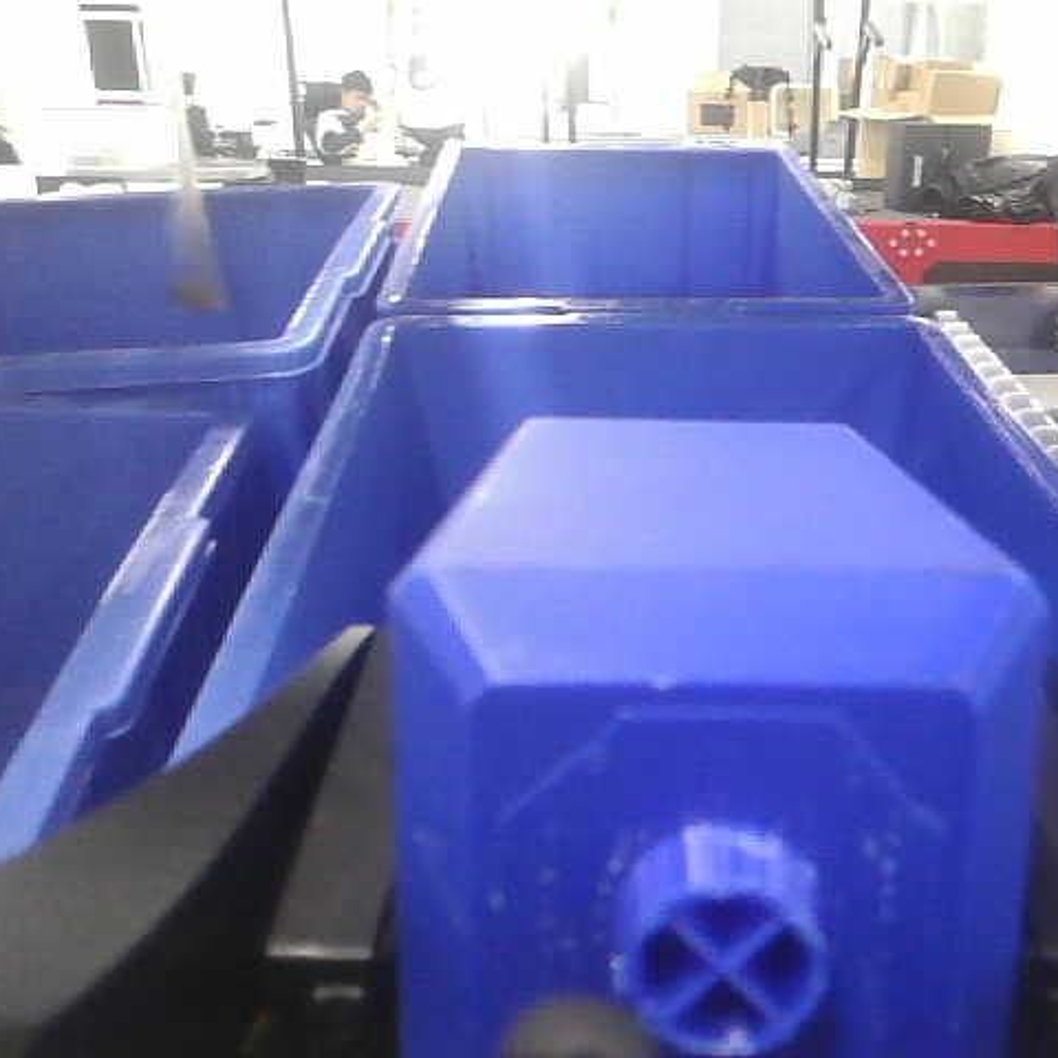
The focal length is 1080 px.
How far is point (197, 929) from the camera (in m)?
0.069
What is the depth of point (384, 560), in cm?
56.6
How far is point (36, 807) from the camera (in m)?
0.321
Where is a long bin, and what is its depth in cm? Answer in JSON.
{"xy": [609, 225], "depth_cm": 110.2}
